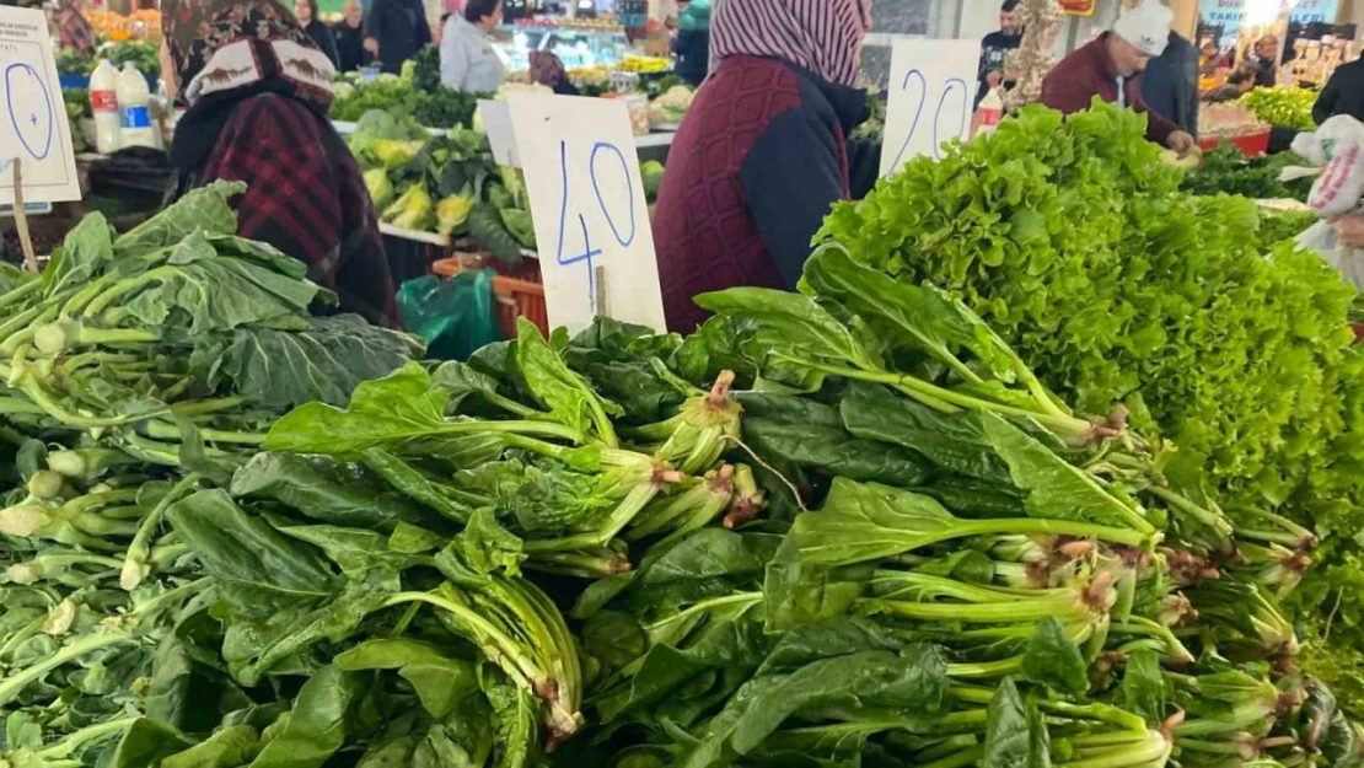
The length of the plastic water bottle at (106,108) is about 0.3 m.
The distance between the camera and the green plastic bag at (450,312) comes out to 3.6 m.
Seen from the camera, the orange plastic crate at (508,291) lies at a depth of 3.6 m.
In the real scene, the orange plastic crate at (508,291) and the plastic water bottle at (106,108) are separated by 1.6 m, point to point.
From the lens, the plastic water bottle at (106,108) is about 4.3 m away.
